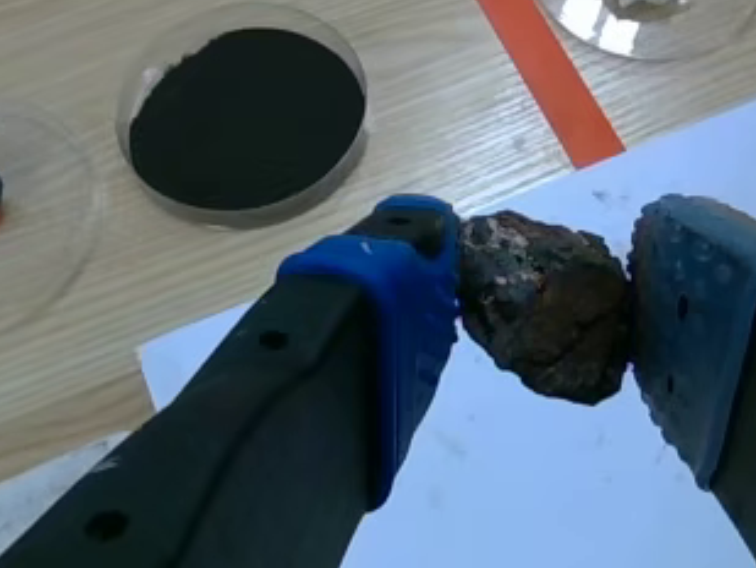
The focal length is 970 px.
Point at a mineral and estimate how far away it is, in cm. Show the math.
Pixel: (541, 321)
Endpoints: (541, 396), (547, 224)
Span in pixels = sqrt((547 - 541)^2 + (396 - 224)^2) = 172 px
Real span ≈ 2.6 cm
Distance = focal length * real span / span in pixels = 970 * 2.6 / 172 = 14.7 cm
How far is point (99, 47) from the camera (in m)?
0.365
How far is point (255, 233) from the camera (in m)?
0.328
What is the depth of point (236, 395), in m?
0.093
